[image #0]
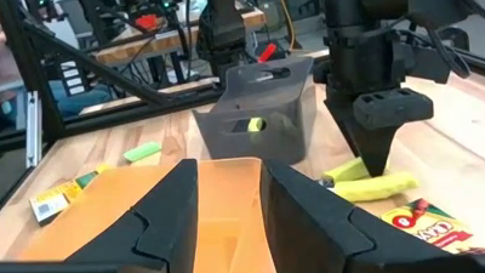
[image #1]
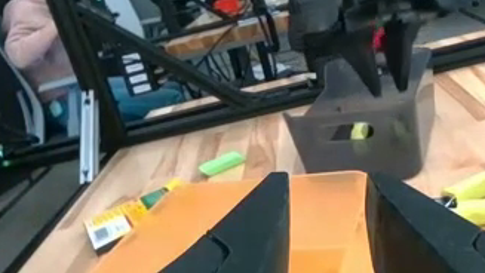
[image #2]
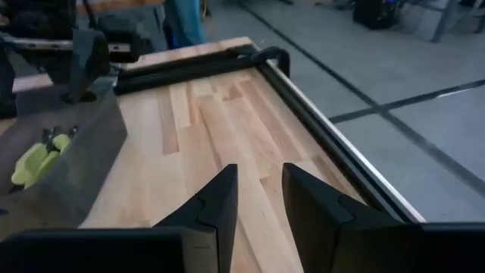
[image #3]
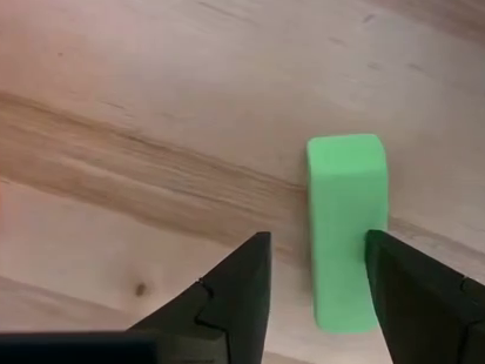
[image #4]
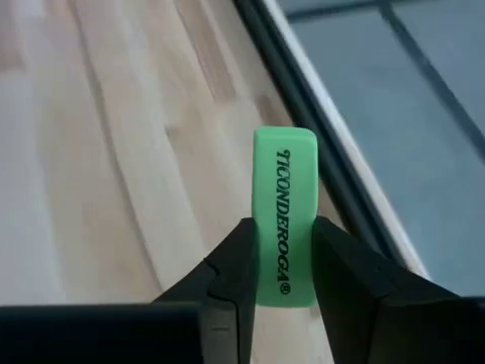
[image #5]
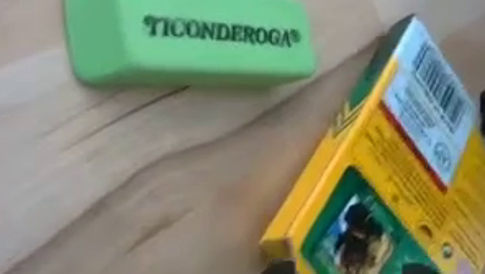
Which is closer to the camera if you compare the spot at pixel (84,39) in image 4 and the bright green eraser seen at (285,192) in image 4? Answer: the bright green eraser seen at (285,192) in image 4
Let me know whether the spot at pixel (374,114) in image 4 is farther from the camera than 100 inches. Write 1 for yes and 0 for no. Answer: 0
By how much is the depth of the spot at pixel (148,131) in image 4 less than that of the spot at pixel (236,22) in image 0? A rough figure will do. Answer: 17 inches
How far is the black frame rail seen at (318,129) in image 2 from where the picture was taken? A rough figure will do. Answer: 14 inches
